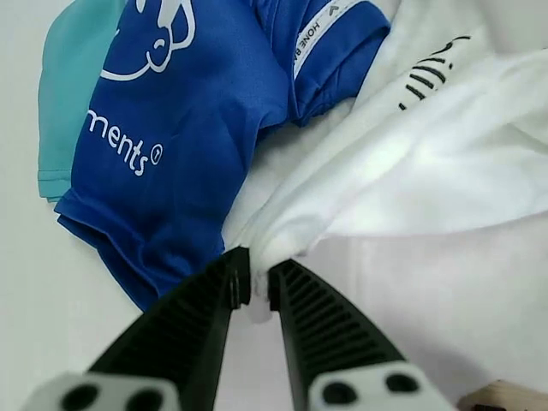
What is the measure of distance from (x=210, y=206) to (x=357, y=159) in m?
0.088

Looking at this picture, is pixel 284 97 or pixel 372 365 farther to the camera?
pixel 284 97

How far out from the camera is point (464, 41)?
190mm

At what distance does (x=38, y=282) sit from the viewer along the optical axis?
0.328 metres

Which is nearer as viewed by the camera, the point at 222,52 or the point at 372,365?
the point at 372,365

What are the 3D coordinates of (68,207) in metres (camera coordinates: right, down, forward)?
(-0.140, 0.002, 0.263)

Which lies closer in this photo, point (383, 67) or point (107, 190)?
point (383, 67)

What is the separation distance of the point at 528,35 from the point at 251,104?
0.447 feet

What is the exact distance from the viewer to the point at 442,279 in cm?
20.2

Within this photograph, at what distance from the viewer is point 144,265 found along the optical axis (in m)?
0.236

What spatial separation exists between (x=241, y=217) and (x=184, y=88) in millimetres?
87

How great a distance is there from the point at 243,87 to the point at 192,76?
0.031 meters

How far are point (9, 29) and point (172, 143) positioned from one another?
0.247 meters

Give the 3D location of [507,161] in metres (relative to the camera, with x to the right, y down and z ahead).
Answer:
(0.102, -0.019, 0.171)

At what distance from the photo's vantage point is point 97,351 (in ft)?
0.989

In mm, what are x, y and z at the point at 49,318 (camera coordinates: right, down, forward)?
(-188, 95, 323)

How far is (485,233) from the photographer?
0.194 metres

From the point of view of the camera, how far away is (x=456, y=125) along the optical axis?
167 millimetres

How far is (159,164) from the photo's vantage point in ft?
0.713

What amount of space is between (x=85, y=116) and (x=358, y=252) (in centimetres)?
19.4

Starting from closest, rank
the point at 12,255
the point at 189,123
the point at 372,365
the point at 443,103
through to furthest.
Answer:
the point at 372,365
the point at 443,103
the point at 189,123
the point at 12,255

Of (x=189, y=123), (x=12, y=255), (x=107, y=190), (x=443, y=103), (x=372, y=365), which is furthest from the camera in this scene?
(x=12, y=255)

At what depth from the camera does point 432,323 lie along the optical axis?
0.672 feet
